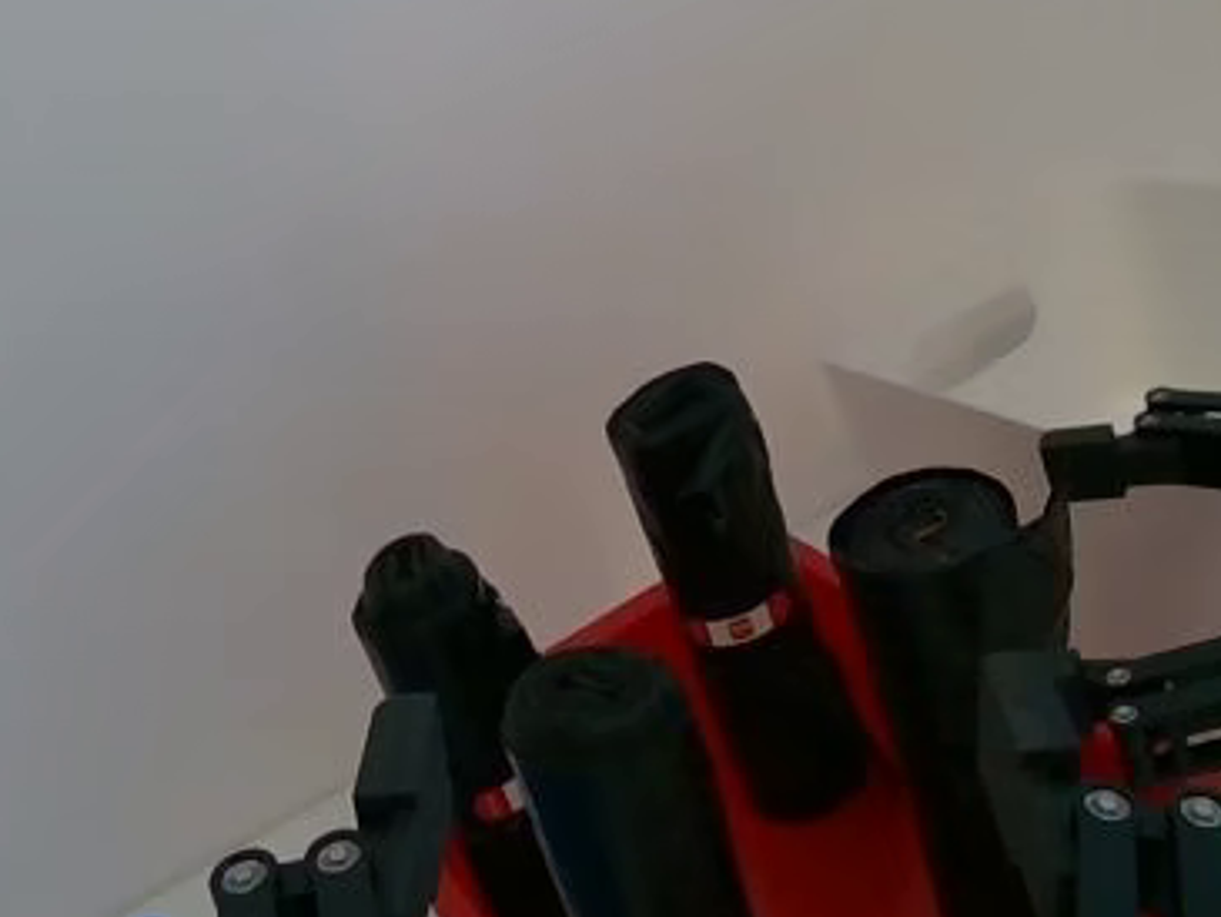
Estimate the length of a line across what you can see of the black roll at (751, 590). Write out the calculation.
Actual size ≈ 3.8 cm
Opposite edges: (682, 616), (795, 574)
Apparent size = √((795 − 682)² + (616 − 574)²) = 121 px
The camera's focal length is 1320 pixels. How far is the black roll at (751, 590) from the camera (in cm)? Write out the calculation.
Distance = focal length × actual size / apparent size = 1320 × 3.8 / 121 = 41.5 cm
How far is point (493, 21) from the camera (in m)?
0.516
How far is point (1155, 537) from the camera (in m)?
0.402
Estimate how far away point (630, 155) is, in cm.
55.4
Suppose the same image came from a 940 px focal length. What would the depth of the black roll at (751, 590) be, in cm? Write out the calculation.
Distance = focal length × actual size / apparent size = 940 × 3.8 / 121 = 29.5 cm
